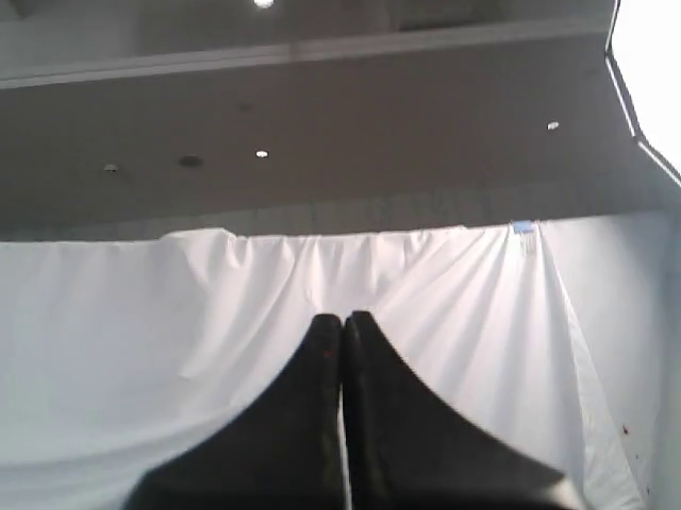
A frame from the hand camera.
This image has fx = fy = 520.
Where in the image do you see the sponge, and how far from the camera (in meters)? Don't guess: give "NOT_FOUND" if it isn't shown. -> NOT_FOUND
distance from camera to the point at column 267, row 447? -> 0.06 m
Find the draped white cloth. Give the pixel, then the depth in meters. Don't guess: give "NOT_FOUND" if it isn't shown. -> column 161, row 340, 1.16 m
Which is nearest the camera out of the point at column 580, row 226 and the point at column 270, row 198? -> The point at column 580, row 226
